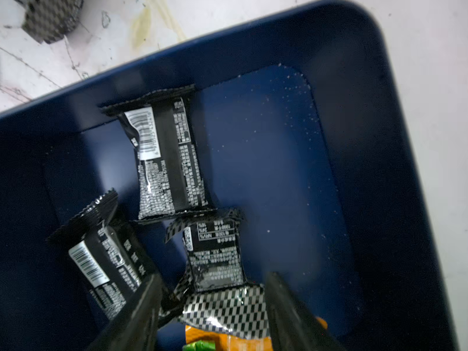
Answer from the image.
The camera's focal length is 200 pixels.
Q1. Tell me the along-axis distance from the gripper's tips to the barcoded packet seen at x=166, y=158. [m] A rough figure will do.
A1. 0.04 metres

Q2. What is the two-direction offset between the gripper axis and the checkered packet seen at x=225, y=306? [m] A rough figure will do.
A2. 0.01 metres right; 0.03 metres down

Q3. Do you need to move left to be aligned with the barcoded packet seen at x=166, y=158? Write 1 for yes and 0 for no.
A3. 1

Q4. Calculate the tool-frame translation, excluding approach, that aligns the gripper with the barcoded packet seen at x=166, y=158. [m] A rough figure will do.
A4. 0.03 metres left; 0.04 metres up

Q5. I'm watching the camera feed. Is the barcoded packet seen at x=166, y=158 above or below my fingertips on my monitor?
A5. above

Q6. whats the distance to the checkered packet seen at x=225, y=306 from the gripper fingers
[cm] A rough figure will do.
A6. 4 centimetres

